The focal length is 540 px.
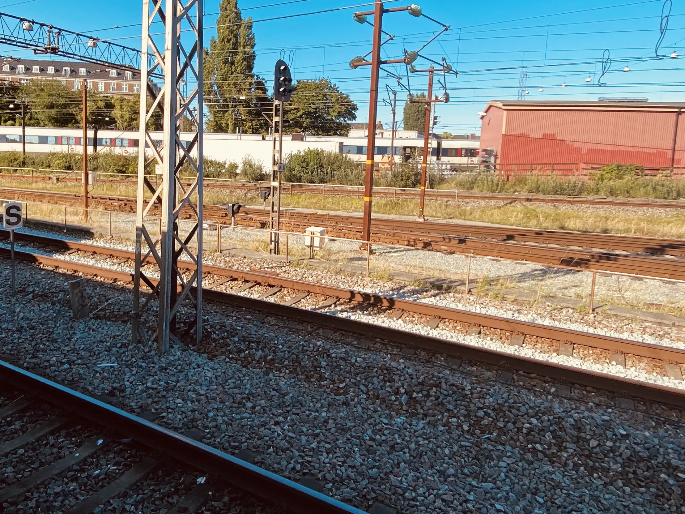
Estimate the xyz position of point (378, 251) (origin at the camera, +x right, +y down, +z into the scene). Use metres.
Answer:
(0.90, -0.20, 15.22)

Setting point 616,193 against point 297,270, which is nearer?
point 297,270

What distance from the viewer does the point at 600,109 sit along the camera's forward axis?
45.8m

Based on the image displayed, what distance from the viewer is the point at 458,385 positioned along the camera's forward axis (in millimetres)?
6745

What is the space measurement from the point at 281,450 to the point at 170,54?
4.78 m

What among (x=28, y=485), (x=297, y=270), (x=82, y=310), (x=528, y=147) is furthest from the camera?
(x=528, y=147)

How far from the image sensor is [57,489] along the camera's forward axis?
422 cm

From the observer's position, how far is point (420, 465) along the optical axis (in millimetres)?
5039

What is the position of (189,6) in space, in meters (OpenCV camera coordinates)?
(-1.97, -3.22, 6.53)

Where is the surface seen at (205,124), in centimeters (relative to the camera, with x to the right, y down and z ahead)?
(-1668, -1606, 6276)

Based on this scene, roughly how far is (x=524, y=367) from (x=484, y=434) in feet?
6.02

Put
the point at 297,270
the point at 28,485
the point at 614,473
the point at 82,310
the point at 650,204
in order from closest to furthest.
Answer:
the point at 28,485 < the point at 614,473 < the point at 82,310 < the point at 297,270 < the point at 650,204

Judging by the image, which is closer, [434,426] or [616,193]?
[434,426]

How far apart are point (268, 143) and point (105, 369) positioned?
38.0m

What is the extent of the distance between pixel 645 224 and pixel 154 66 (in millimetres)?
20448

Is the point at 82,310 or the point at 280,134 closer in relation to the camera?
the point at 82,310

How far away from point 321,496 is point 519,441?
2441mm

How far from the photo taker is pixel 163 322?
7105 millimetres

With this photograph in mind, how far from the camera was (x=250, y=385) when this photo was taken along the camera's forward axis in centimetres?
639

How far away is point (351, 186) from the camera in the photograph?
3478 cm

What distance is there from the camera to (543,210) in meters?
24.1

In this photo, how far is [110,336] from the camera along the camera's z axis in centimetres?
762

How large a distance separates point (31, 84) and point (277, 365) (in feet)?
231
